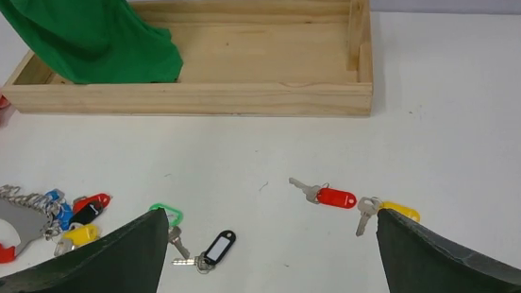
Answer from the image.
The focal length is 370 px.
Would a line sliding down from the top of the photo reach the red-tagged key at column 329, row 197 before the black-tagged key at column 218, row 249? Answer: yes
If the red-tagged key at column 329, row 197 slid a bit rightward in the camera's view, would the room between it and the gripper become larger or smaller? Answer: larger
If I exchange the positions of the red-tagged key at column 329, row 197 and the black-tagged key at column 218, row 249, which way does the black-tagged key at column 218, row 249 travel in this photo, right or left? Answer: right
